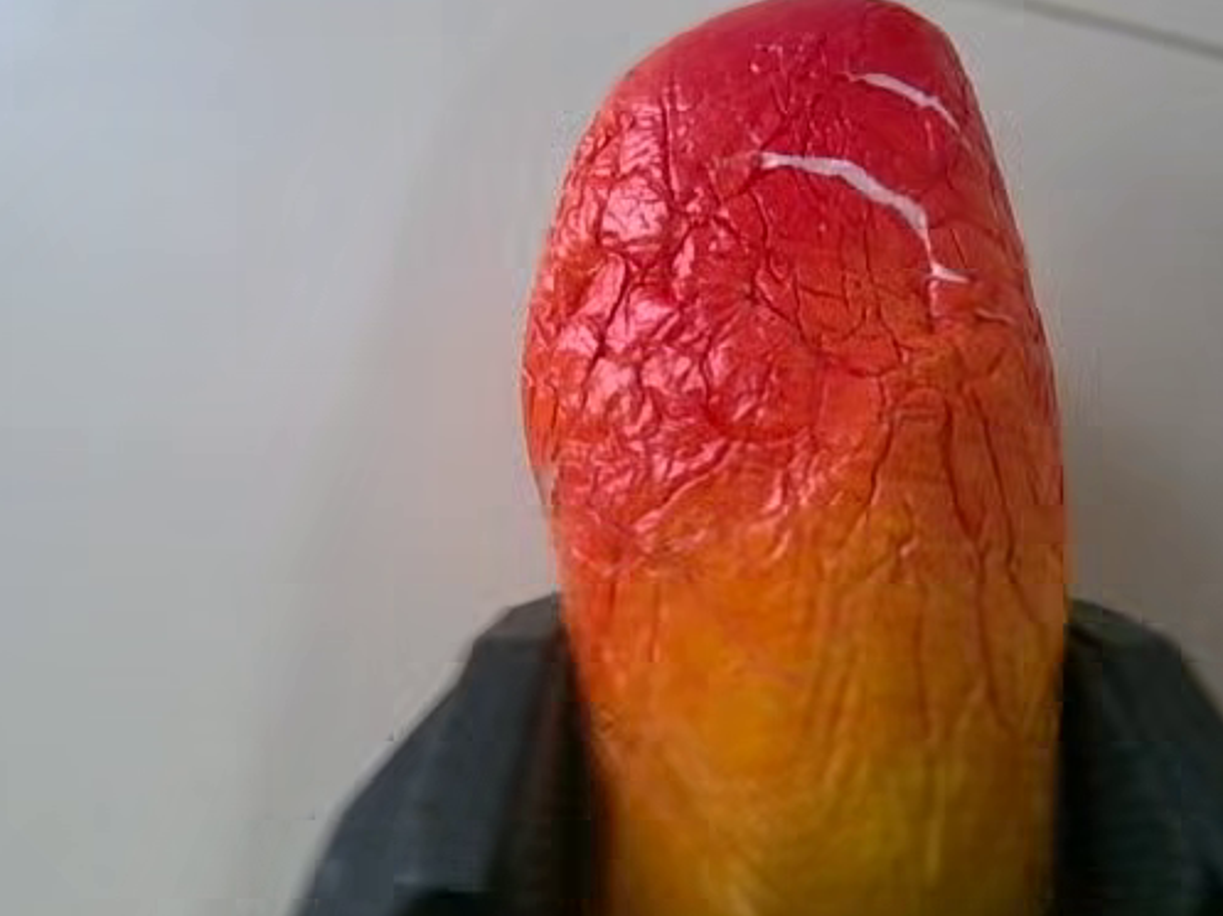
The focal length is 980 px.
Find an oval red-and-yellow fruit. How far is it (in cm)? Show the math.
Position in the image: (793, 419)
Opposite edges: (561, 584), (1063, 535)
Size in pixels = √((1063 − 561)² + (584 − 535)²) = 504 px
True size ≈ 3.9 cm
Depth = focal length × true size ÷ size in pixels = 980 × 3.9 ÷ 504 = 7.6 cm
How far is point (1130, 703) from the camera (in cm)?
6.9
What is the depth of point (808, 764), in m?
0.064
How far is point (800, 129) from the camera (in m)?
0.081
